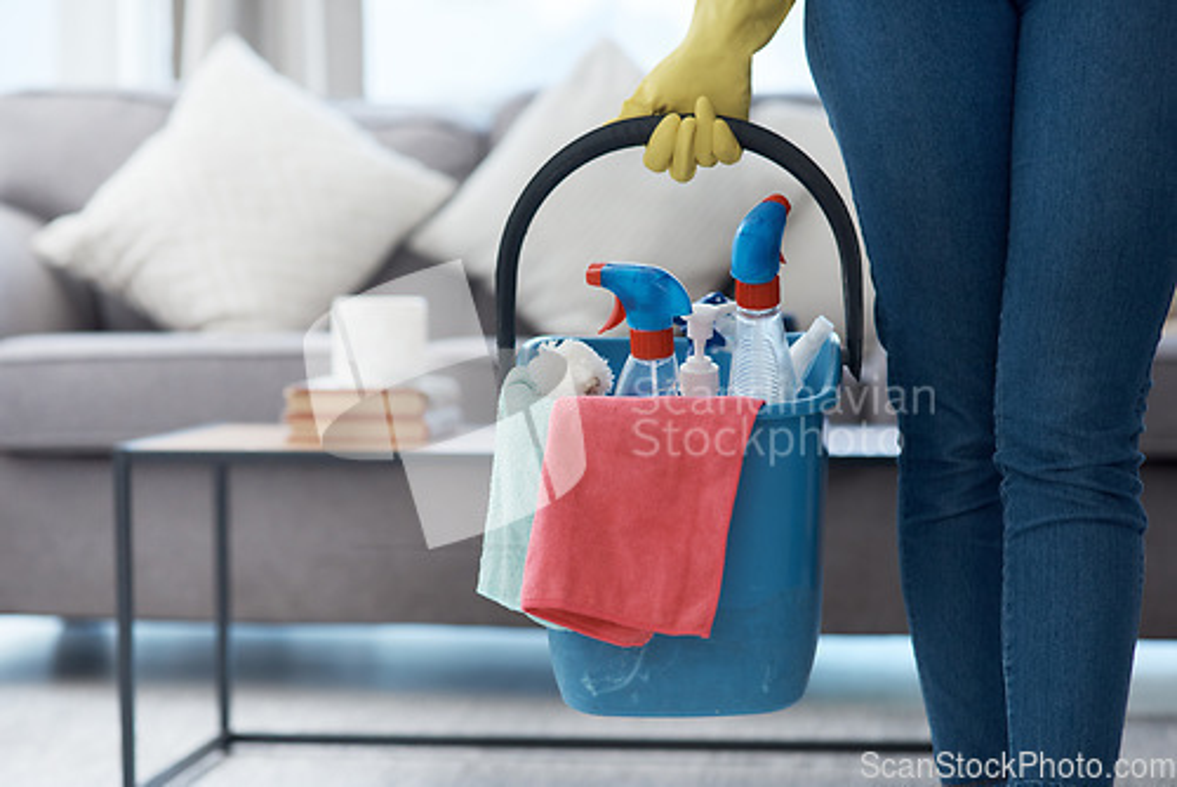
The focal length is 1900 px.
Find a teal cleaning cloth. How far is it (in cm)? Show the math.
Pixel: (514, 486)
Endpoints: (500, 602), (528, 371)
Size in the image = sqrt((528 - 500)^2 + (602 - 371)^2) = 233 px
Actual size: about 16.5 cm
Depth = focal length * actual size / size in the image = 1900 * 16.5 / 233 = 134.5 cm
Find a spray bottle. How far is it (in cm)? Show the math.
Pixel: (761, 307)
Endpoints: (761, 203), (766, 401)
Size in the image = sqrt((766 - 761)^2 + (401 - 203)^2) = 198 px
Actual size: about 14.2 cm
Depth = focal length * actual size / size in the image = 1900 * 14.2 / 198 = 136.3 cm
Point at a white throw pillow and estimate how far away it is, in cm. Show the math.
Pixel: (622, 208)
Endpoints: (448, 203), (848, 194)
Size in the image = sqrt((848 - 448)^2 + (203 - 194)^2) = 400 px
Actual size: about 53.7 cm
Depth = focal length * actual size / size in the image = 1900 * 53.7 / 400 = 255.1 cm
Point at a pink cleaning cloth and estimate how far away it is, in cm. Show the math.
Pixel: (636, 514)
Endpoints: (587, 635), (683, 399)
Size in the image = sqrt((683 - 587)^2 + (635 - 399)^2) = 255 px
Actual size: about 17.7 cm
Depth = focal length * actual size / size in the image = 1900 * 17.7 / 255 = 131.9 cm
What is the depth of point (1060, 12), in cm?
127.3
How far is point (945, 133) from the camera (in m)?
1.329
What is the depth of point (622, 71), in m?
2.613
